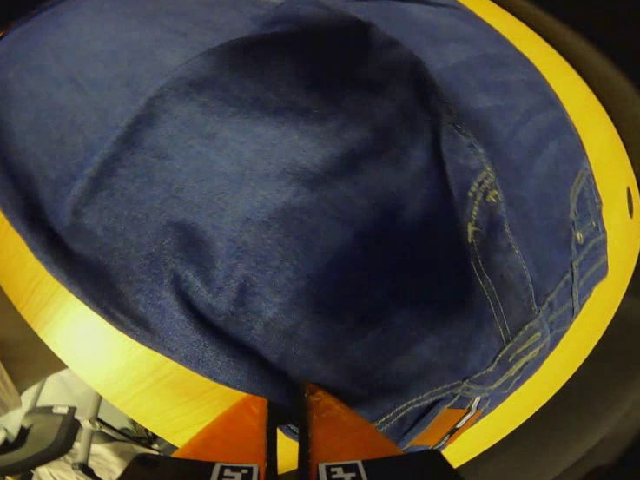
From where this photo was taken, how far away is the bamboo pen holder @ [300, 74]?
Not in this picture.
How far off is the jeans @ [285, 213] from whoever took this picture?
4.2 inches.
